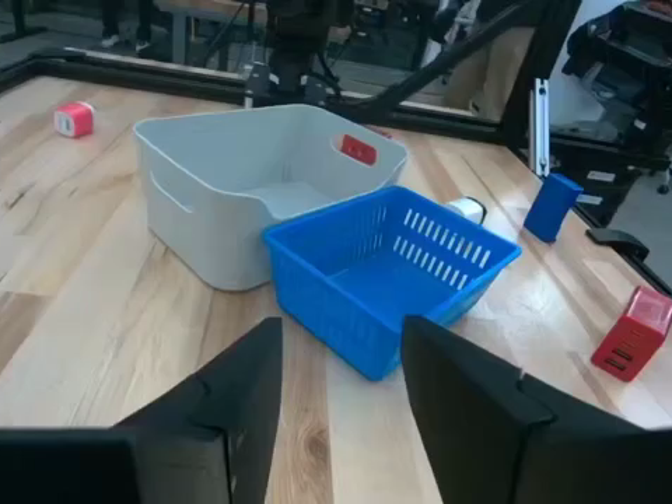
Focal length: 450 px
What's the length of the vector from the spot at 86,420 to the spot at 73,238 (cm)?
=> 16.8 cm
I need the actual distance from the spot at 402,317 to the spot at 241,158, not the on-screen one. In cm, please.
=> 21.1 cm
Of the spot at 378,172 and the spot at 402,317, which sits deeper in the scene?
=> the spot at 378,172
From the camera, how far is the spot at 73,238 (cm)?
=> 33.3 cm
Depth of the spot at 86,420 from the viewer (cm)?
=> 21.6 cm
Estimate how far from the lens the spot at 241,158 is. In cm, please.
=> 42.0 cm
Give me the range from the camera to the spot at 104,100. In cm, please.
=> 59.4 cm
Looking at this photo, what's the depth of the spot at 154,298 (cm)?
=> 29.8 cm
